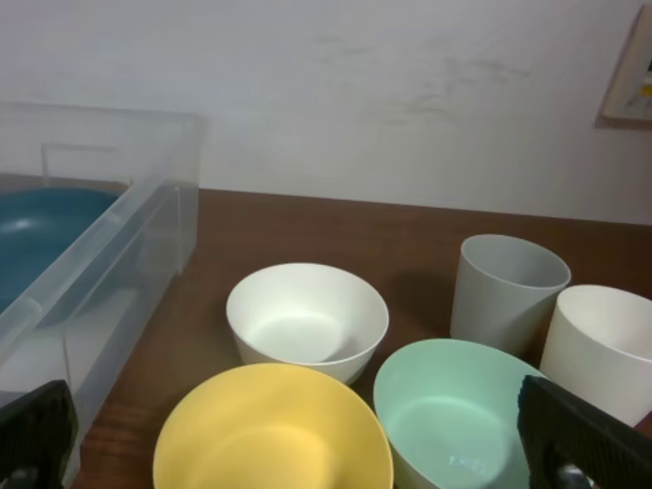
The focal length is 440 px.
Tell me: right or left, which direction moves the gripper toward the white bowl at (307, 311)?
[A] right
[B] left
A
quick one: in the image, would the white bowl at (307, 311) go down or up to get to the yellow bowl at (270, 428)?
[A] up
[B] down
B
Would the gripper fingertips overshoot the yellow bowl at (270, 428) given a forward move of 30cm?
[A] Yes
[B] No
A
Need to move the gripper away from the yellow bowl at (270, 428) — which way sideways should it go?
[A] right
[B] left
A
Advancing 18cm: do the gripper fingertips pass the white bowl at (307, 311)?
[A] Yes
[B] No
B
